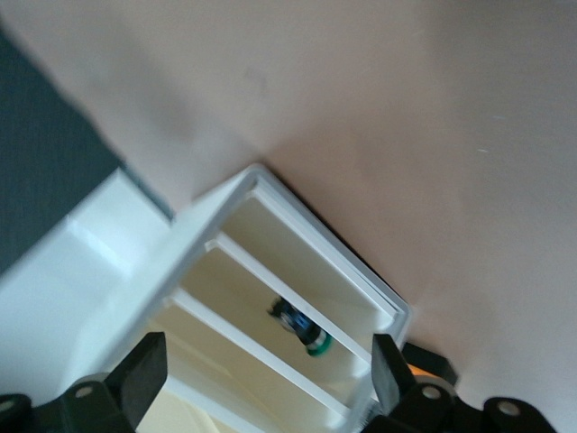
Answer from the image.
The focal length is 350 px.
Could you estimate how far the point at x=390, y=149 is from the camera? 252 mm
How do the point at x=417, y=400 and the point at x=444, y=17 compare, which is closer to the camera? The point at x=417, y=400
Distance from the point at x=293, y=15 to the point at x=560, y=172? 178 mm
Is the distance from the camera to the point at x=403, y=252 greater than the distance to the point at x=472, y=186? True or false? True
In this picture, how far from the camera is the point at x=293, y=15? 211 mm
